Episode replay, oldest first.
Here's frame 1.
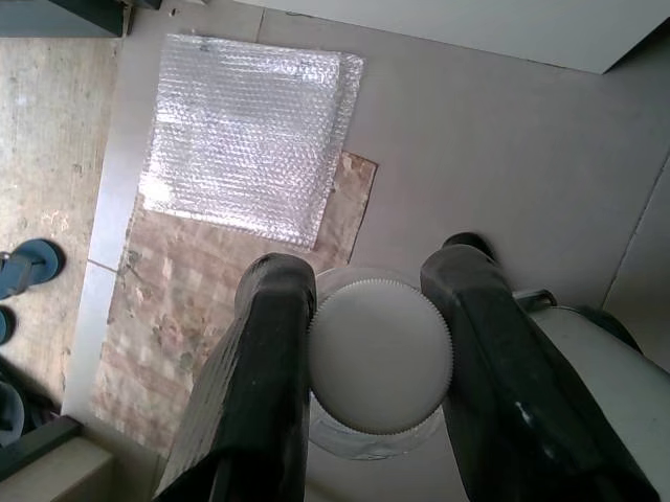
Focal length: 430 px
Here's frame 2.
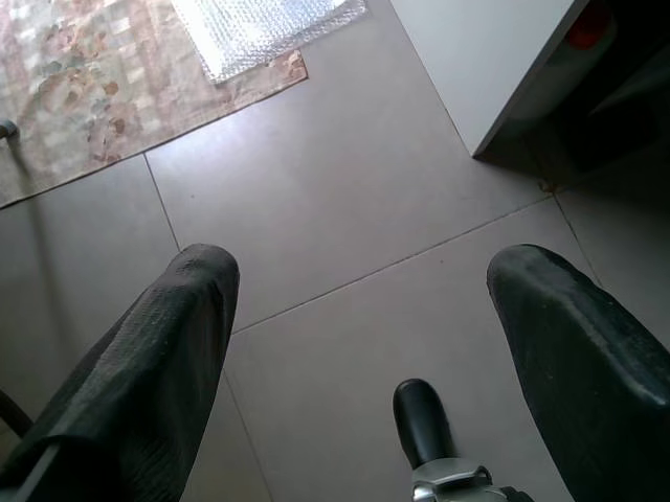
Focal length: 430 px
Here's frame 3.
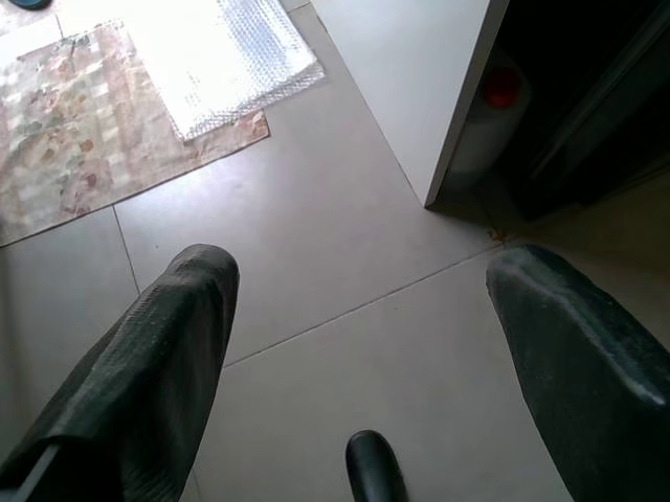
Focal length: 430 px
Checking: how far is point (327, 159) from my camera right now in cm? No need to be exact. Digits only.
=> 74
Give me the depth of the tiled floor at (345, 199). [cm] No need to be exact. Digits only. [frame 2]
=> 69
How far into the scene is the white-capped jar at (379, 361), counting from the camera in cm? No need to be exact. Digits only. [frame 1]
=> 8
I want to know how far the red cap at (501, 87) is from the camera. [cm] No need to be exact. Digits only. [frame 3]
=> 45
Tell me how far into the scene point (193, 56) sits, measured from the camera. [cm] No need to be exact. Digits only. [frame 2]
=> 74
